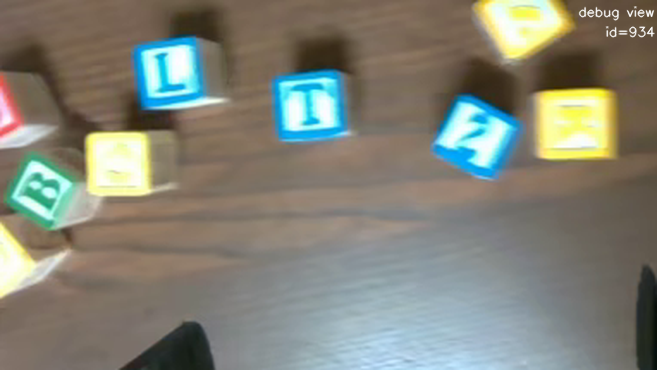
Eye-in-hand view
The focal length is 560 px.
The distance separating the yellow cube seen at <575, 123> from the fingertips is 175 millimetres.
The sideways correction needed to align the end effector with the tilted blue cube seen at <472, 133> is 26 millimetres right.
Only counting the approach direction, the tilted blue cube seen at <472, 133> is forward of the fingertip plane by 161 millimetres.
